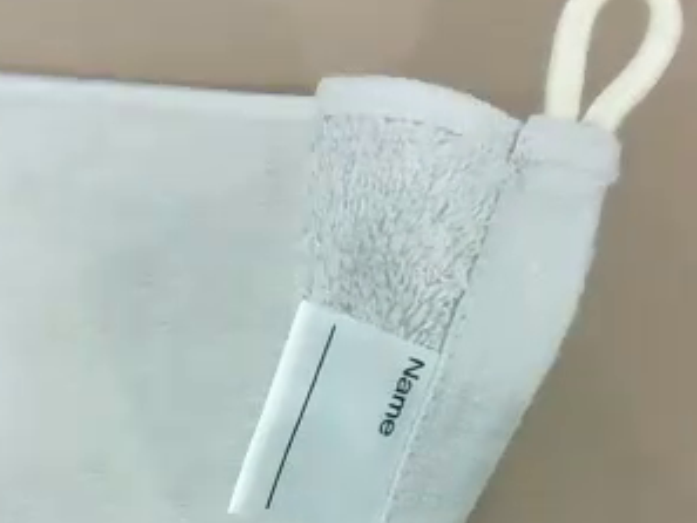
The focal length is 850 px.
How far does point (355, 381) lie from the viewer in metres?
0.126

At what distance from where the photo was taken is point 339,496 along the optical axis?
12.6cm

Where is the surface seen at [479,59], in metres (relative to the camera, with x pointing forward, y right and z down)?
(0.256, 0.040, -0.063)

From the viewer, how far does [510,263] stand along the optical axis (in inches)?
4.85

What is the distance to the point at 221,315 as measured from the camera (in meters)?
0.262

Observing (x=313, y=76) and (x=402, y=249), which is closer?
(x=402, y=249)

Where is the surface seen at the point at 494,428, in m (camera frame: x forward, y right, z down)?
(0.126, 0.022, 0.025)

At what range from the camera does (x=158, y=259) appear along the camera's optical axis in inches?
10.29

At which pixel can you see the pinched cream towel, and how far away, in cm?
(386, 404), 12.5 cm

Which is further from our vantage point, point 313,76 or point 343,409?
point 313,76

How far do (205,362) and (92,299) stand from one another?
0.137 ft

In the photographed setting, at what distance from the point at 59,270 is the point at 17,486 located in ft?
0.249

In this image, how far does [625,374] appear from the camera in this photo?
0.261 meters

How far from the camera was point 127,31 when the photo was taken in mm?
257

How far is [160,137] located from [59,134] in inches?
1.31

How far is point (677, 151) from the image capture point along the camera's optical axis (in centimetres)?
25.7

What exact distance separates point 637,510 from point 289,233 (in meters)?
0.146
